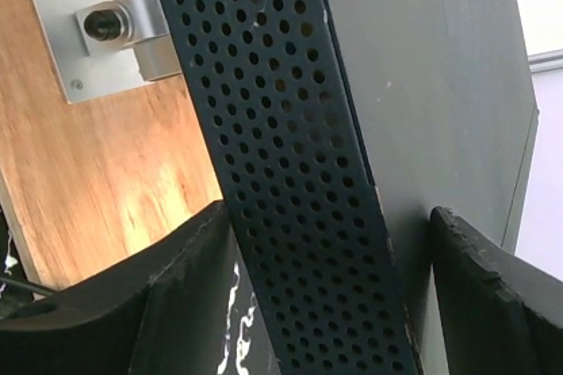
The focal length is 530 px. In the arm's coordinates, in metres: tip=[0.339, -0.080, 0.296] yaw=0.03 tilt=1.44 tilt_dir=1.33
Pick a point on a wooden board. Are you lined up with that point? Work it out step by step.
Wooden board: pixel (98, 178)
Spot straight below the gripper: (335, 218)
Gap right in the image ~ 0.139 m (measured in the arm's xy plane; from this camera angle, the point appears left of the landing spot)
Gap up in the image ~ 0.098 m
Image right, in the arm's axes = (cos(yaw), sin(yaw)) = (cos(0.03), sin(0.03)) = (1.000, 0.030)
Image up, in the arm's axes = (-sin(yaw), cos(yaw)) = (-0.030, 1.000)
Move = gap right * image right + gap up * image up = 0.139 * (1.000, 0.030) + 0.098 * (-0.030, 1.000) = (0.136, 0.102) m
Goal = tip + move = (0.339, -0.080) + (0.136, 0.102) = (0.475, 0.022) m
Length of the move = sqrt(0.136**2 + 0.102**2) = 0.170 m
Lined up (within 0.02 m)? 0.170 >= 0.02, so no
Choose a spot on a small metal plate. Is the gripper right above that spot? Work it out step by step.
Small metal plate: pixel (88, 76)
Spot straight below the gripper: (335, 218)
Gap right in the image ~ 0.108 m (measured in the arm's xy plane; from this camera angle, the point appears left of the landing spot)
Gap up in the image ~ 0.172 m
Image right, in the arm's axes = (cos(yaw), sin(yaw)) = (cos(0.03), sin(0.03)) = (1.000, 0.030)
Image up, in the arm's axes = (-sin(yaw), cos(yaw)) = (-0.030, 1.000)
Move = gap right * image right + gap up * image up = 0.108 * (1.000, 0.030) + 0.172 * (-0.030, 1.000) = (0.103, 0.175) m
Goal = tip + move = (0.339, -0.080) + (0.103, 0.175) = (0.442, 0.095) m
Length of the move = sqrt(0.103**2 + 0.175**2) = 0.203 m
Lined up (within 0.02 m)? 0.203 >= 0.02, so no
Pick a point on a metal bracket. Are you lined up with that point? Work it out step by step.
Metal bracket: pixel (106, 33)
Spot straight below the gripper: (335, 218)
Gap right in the image ~ 0.088 m (measured in the arm's xy plane; from this camera angle, the point appears left of the landing spot)
Gap up in the image ~ 0.188 m
Image right, in the arm's axes = (cos(yaw), sin(yaw)) = (cos(0.03), sin(0.03)) = (1.000, 0.030)
Image up, in the arm's axes = (-sin(yaw), cos(yaw)) = (-0.030, 1.000)
Move = gap right * image right + gap up * image up = 0.088 * (1.000, 0.030) + 0.188 * (-0.030, 1.000) = (0.082, 0.191) m
Goal = tip + move = (0.339, -0.080) + (0.082, 0.191) = (0.421, 0.111) m
Length of the move = sqrt(0.082**2 + 0.191**2) = 0.208 m
Lined up (within 0.02 m)? 0.208 >= 0.02, so no
